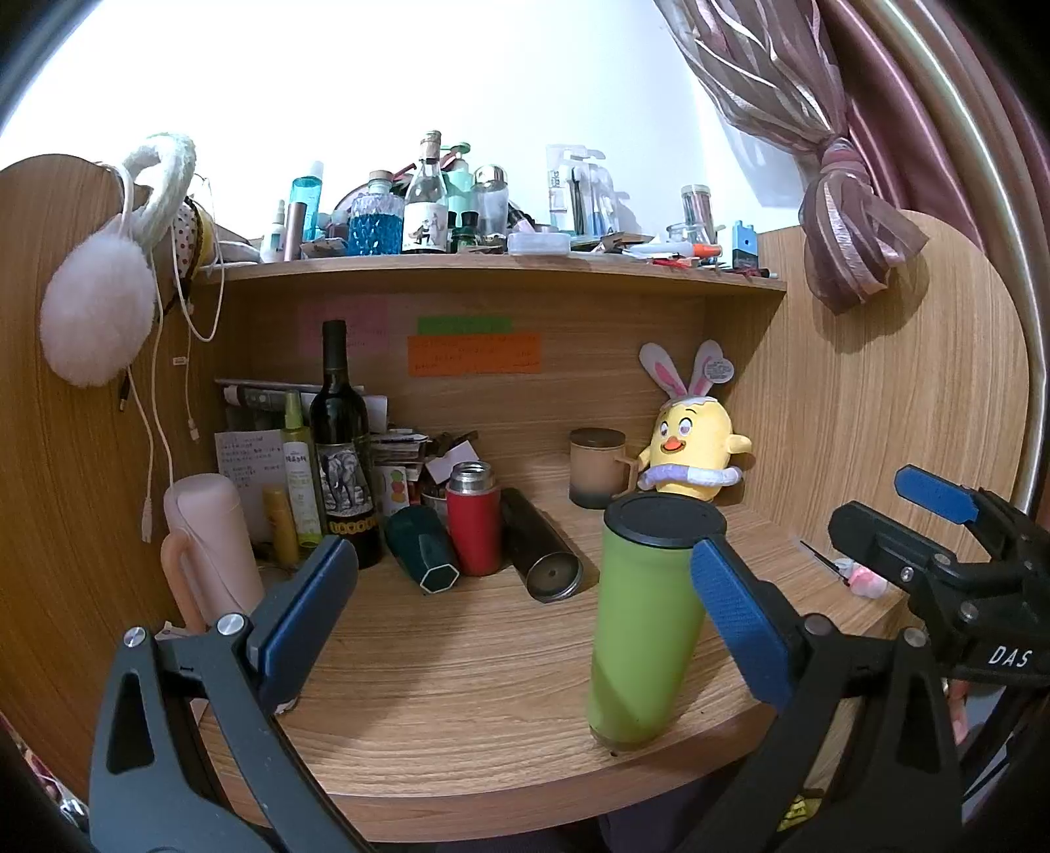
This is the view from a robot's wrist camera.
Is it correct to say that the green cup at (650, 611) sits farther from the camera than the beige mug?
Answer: no
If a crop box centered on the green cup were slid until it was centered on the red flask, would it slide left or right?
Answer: left
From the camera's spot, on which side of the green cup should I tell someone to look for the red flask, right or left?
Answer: left
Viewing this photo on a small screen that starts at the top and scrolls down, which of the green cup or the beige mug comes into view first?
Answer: the beige mug
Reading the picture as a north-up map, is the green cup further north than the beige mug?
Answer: no
